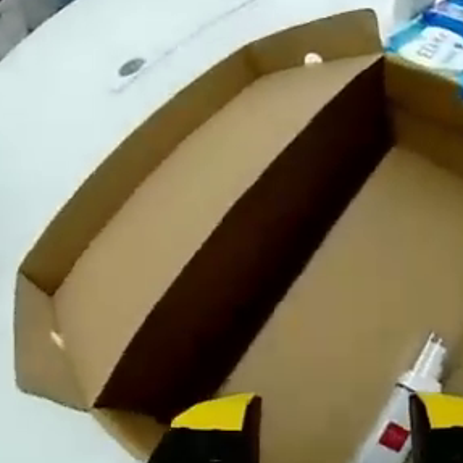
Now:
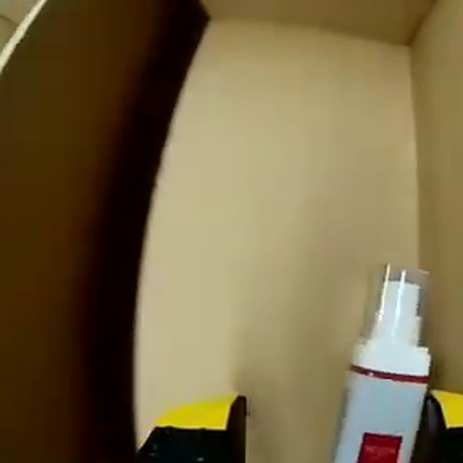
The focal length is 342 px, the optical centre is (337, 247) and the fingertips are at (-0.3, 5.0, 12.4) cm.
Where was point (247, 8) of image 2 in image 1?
[419, 146]
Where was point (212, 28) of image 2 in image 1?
[394, 150]
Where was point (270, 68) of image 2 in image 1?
[419, 194]
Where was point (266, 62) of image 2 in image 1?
[419, 189]
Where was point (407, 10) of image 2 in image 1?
out of view
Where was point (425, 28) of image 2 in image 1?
out of view
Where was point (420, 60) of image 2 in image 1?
out of view
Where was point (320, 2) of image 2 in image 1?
out of view
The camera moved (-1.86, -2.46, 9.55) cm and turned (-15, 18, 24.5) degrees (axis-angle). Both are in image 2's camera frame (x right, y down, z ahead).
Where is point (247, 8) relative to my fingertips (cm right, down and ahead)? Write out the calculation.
Same point in image 1: (419, 146)
Lens distortion: too large to triangulate
Depth by eye ≈ 15.5 cm
Right of the camera ≈ -5.1 cm
Down from the camera ≈ -13.5 cm
Offset = (right, down, depth) - fingertips = (-5.1, -13.5, 15.5) - (-0.3, 5.0, 12.4) = (-4.8, -18.5, 3.1) cm
Would closing now pinch that exact spot? no
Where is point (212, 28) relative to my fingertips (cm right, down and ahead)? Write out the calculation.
Same point in image 1: (394, 150)
Lens distortion: too large to triangulate
Depth by eye ≈ 15.8 cm
Right of the camera ≈ -7.3 cm
Down from the camera ≈ -12.6 cm
Offset = (right, down, depth) - fingertips = (-7.3, -12.6, 15.8) - (-0.3, 5.0, 12.4) = (-7.0, -17.6, 3.4) cm
Would closing now pinch that exact spot? no
